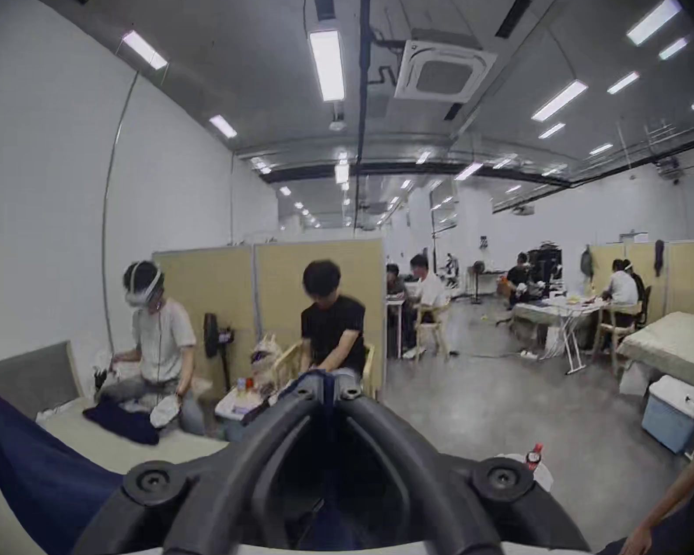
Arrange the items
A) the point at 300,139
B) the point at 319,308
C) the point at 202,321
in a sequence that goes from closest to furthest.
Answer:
1. the point at 319,308
2. the point at 202,321
3. the point at 300,139

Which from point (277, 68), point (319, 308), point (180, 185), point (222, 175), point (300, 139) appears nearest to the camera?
point (319, 308)

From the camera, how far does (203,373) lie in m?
1.696

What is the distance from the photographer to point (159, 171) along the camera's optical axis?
181.9cm

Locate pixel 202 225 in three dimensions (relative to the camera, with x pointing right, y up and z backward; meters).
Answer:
(-1.787, 0.657, -2.706)

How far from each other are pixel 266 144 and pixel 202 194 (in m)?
5.064

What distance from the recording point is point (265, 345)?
1779 millimetres

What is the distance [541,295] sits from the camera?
3.289 metres

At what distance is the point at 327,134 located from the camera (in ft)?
21.686

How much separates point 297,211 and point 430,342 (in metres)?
5.428

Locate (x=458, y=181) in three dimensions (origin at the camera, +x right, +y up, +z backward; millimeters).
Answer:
(3508, 2945, -6892)

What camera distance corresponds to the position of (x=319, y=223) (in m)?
7.169

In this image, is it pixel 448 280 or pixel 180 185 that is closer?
pixel 180 185

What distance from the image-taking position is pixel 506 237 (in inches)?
271.62

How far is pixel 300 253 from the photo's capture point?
5.988 ft

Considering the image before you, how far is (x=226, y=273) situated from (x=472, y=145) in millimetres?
7525

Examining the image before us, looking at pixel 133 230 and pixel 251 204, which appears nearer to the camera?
pixel 133 230

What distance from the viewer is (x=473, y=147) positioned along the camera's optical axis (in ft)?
20.696

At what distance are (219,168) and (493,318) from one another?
222.16 inches

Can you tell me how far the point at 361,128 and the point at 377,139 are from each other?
2.721 meters

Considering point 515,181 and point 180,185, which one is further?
point 515,181

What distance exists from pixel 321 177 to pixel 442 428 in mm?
6410

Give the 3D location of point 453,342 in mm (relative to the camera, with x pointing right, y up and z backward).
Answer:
(1639, -983, -3526)
